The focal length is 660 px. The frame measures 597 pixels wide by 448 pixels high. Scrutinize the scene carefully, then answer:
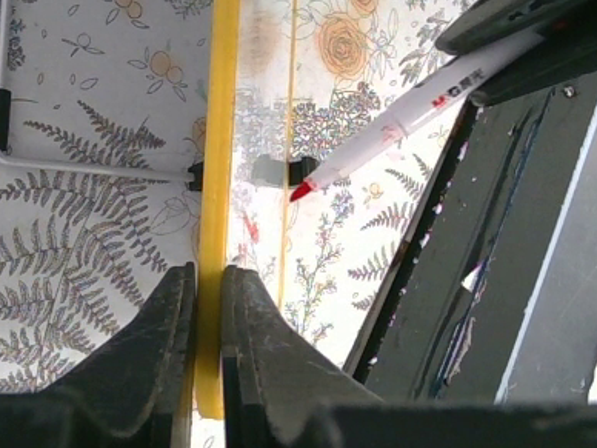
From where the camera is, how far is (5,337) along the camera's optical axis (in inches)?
11.18

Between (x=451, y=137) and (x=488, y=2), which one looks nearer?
(x=488, y=2)

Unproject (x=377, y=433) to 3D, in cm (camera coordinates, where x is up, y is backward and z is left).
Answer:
(-1.0, -3.4, -0.4)

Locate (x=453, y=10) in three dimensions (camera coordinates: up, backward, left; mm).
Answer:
(152, -478, -108)

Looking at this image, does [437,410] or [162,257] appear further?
[162,257]

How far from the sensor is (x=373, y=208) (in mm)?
426

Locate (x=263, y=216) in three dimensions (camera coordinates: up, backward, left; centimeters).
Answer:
(0.5, -37.2, 2.0)

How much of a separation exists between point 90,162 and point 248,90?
0.103m

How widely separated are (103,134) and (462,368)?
0.978ft

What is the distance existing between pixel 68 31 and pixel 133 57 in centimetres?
3.5

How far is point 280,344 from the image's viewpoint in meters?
0.095

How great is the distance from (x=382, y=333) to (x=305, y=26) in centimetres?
19.6

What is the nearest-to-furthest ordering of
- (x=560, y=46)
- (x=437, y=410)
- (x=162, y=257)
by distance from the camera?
(x=437, y=410) → (x=560, y=46) → (x=162, y=257)

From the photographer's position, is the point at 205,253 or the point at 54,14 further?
the point at 54,14

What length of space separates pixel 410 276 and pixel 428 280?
17 millimetres

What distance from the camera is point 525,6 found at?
16.1cm

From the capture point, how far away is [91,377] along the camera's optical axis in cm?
8.0

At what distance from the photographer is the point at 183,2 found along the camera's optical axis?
0.341 metres

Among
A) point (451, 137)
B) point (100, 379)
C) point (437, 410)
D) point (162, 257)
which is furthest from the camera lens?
point (451, 137)

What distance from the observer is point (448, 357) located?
0.466 meters

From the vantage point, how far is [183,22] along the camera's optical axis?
34.1cm

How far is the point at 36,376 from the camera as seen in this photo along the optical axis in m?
0.293

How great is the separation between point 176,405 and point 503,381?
0.469 m
